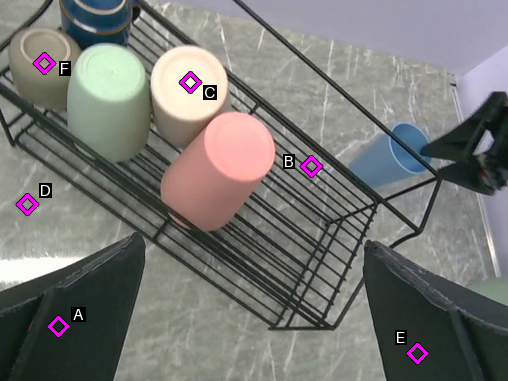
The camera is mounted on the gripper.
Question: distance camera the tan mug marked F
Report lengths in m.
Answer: 0.346 meters.

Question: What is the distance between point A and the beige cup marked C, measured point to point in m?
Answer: 0.247 meters.

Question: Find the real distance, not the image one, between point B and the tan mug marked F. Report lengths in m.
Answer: 0.431 meters.

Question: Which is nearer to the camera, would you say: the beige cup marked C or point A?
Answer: Point A.

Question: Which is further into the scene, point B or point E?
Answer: Point B.

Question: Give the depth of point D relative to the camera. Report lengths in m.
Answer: 0.482 meters.

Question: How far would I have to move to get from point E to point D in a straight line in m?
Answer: 0.507 meters.

